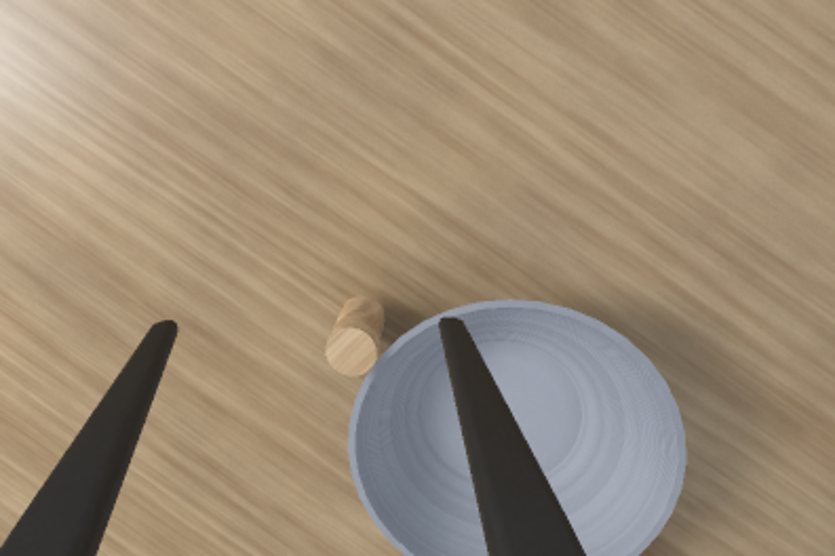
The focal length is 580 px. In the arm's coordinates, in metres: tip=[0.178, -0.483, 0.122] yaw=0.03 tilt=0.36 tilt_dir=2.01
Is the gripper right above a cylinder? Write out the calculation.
Cylinder: at (355, 335)
Spot straight below the gripper: (363, 229)
Gap right in the picture ≈ 0.002 m
Gap up in the picture ≈ -0.034 m
Picture right, in the arm's axes = (cos(yaw), sin(yaw)) = (cos(0.03), sin(0.03)) = (1.000, 0.030)
Picture up, in the arm's axes = (-sin(yaw), cos(yaw)) = (-0.030, 1.000)
Move = gap right × picture right + gap up × picture up = 0.002 × (1.000, 0.030) + (-0.034) × (-0.030, 1.000) = (0.003, -0.034) m
New position = tip + move = (0.178, -0.483) + (0.003, -0.034) = (0.181, -0.517) m
Length of the move = √(0.003² + (-0.034)²) = 0.034 m
Lined up (within 0.02 m)? 0.034 ≥ 0.02, so no
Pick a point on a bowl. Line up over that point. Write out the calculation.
Bowl: at (564, 413)
Spot straight below the gripper: (363, 229)
Gap right in the picture ≈ 0.092 m
Gap up in the picture ≈ -0.082 m
Picture right, in the arm's axes = (cos(yaw), sin(yaw)) = (cos(0.03), sin(0.03)) = (1.000, 0.030)
Picture up, in the arm's axes = (-sin(yaw), cos(yaw)) = (-0.030, 1.000)
Move = gap right × picture right + gap up × picture up = 0.092 × (1.000, 0.030) + (-0.082) × (-0.030, 1.000) = (0.094, -0.079) m
New position = tip + move = (0.178, -0.483) + (0.094, -0.079) = (0.272, -0.562) m
Length of the move = √(0.094² + (-0.079)²) = 0.123 m
Lined up before moving (within 0.02 m)? 0.123 ≥ 0.02, so no
